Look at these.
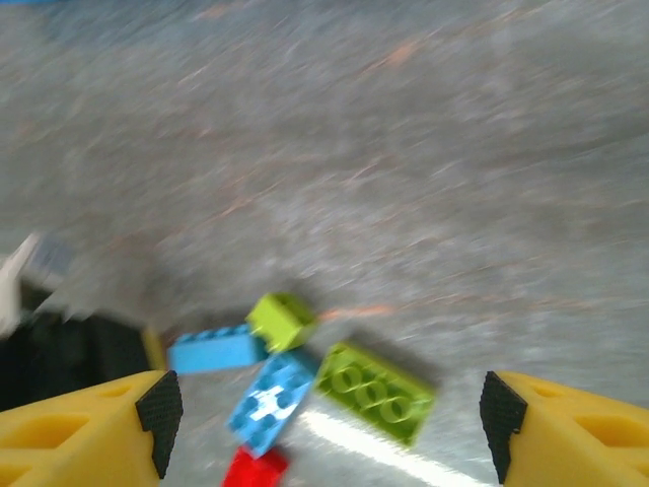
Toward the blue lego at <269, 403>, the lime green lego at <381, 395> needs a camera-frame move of 67 mm left, 15 mm down and 24 mm forward.
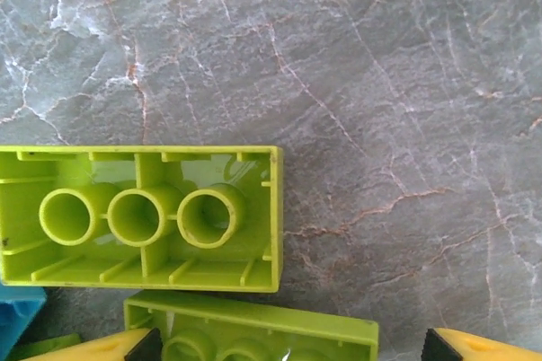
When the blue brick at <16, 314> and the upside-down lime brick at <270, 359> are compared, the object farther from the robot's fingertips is the blue brick.
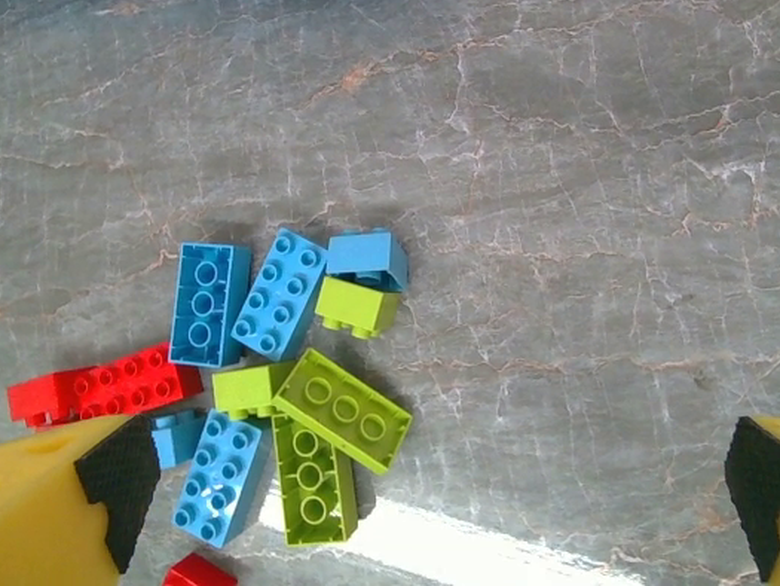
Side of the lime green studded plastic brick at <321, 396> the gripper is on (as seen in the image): right
